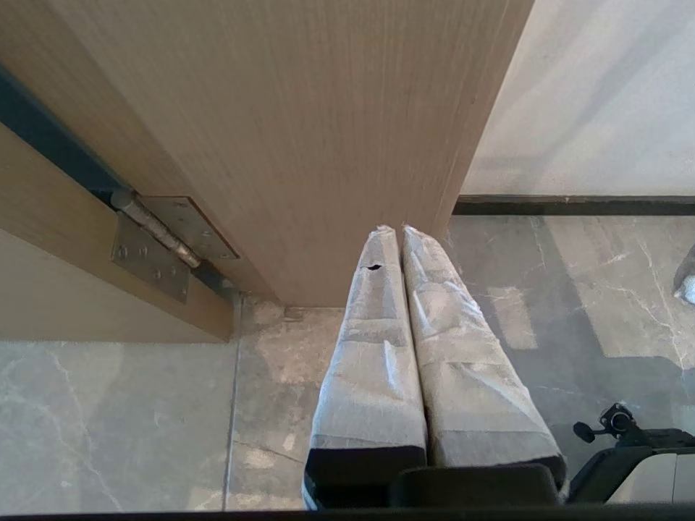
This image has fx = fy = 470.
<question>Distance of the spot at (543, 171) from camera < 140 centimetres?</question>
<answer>yep</answer>
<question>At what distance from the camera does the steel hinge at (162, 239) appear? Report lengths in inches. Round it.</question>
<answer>17 inches</answer>
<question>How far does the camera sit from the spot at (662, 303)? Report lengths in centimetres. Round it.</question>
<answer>68 centimetres</answer>
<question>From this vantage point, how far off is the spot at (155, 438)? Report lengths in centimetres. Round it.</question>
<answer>63 centimetres</answer>
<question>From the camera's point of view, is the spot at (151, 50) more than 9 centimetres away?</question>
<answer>yep</answer>
